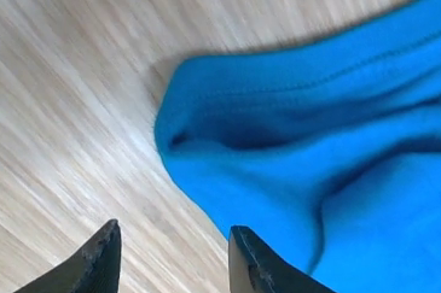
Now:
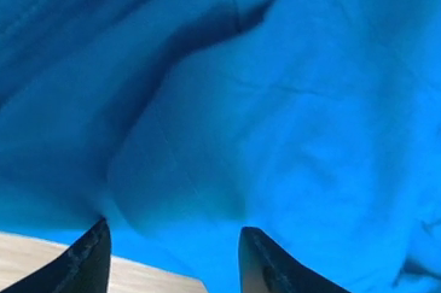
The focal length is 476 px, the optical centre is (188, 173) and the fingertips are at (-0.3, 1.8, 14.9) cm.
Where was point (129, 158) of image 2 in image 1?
[333, 207]
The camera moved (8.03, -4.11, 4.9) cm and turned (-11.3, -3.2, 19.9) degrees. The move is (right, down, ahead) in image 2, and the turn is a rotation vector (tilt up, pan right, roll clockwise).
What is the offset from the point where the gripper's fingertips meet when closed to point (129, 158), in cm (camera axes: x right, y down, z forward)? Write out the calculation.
In image 1: (333, 207)
Lens distortion: small
Without the rotation = (333, 207) rotated by (11.3, 3.2, -19.9) degrees = (351, 56)
Shift in x = 351 - 129 = 222 px
Pixels from centre = 351 - 188 = 163 px
Depth = (focal length * move right - pixels from centre * move ahead) / shift = (476 * 8.03 - 163 * 4.9) / 222 = (3822.28 - 798.7) / 222 = 3023.58 / 222 = 13.6 cm
Right of the camera = (x - centre x) * depth / focal length = (129 - 188) * 13.6 / 476 = -1.7 cm
Down from the camera = (y - centre y) * depth / focal length = (158 - 173) * 13.6 / 476 = -0.4 cm
Offset = (right, down, depth) - fingertips = (-1.7, -0.4, 13.6) - (-0.3, 1.8, 14.9) = (-1.4, -2.2, -1.3) cm
Would closing now pinch that exact spot? no
